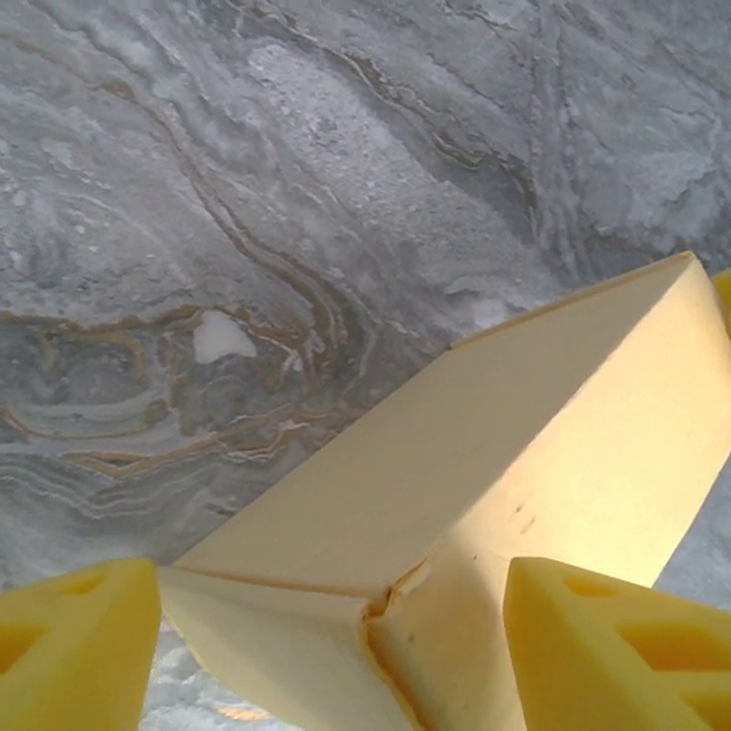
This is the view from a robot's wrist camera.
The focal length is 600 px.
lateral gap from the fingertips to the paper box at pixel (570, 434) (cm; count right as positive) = +5
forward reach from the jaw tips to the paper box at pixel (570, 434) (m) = 0.03
